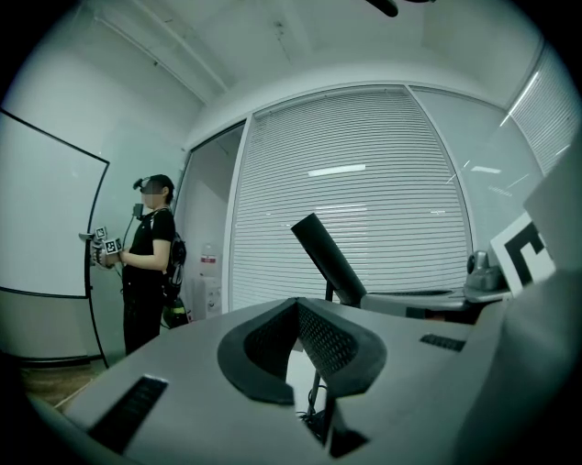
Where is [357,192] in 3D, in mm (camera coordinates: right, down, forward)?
(316, -192, 604)

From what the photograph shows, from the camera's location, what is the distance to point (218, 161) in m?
1.47

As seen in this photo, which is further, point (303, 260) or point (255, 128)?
point (255, 128)

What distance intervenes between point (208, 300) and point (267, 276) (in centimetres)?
132.9

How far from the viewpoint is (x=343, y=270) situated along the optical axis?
0.20 m

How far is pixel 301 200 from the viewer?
69.3cm

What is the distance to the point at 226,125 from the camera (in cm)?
102.4

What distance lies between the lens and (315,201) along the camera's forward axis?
66.9cm

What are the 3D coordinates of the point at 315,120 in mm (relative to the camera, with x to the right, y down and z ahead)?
(157, -736, 750)

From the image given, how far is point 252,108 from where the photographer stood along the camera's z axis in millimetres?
932

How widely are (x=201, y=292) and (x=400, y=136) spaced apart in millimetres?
2265

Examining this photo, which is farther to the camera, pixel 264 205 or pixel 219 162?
pixel 219 162

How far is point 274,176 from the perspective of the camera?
0.77 m

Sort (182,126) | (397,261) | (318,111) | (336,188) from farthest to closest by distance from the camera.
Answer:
(182,126) → (318,111) → (336,188) → (397,261)

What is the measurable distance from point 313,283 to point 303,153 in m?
0.71

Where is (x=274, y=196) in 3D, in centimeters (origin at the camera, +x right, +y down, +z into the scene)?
(-8.9, -19.9, 74.7)

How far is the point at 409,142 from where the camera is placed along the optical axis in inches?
20.66

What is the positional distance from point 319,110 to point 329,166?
1.645 ft

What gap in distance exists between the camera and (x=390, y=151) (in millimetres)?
564

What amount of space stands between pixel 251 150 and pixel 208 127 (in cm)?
80.7

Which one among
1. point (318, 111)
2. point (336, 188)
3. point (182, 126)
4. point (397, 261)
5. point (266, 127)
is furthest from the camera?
point (182, 126)

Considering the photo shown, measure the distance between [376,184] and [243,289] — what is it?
2.880 ft

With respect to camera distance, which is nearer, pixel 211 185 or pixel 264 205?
pixel 264 205
